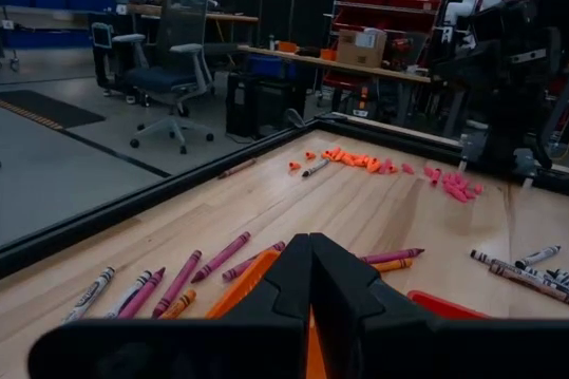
(1) Quick one: lateral offset from the jaws to the maroon crayon @ 234,246?
Solution: Left: 61 mm
(2) Going 170 mm along the direction the fingers point: short of the maroon crayon @ 234,246 still? True or false?
Solution: True
